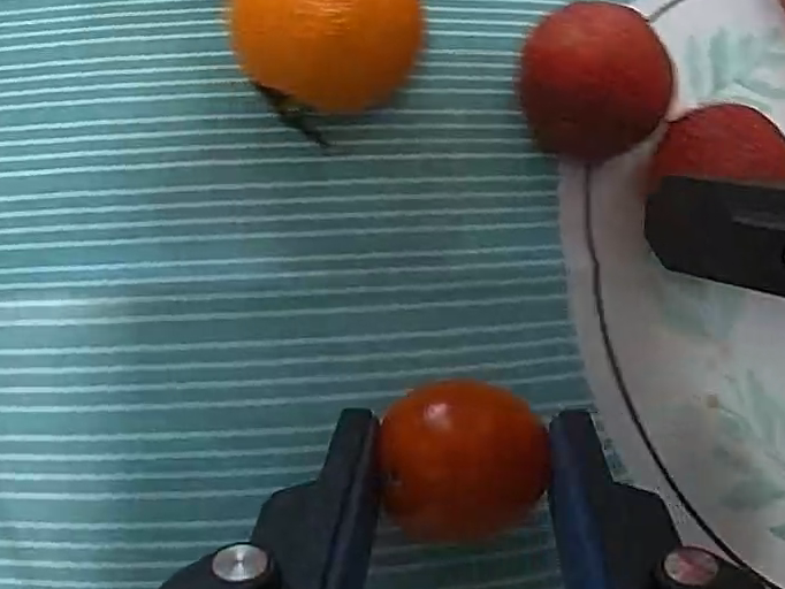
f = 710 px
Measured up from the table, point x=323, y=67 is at 2.6 cm.
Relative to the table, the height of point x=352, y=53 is 2.7 cm.
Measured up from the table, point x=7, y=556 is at 0.0 cm.
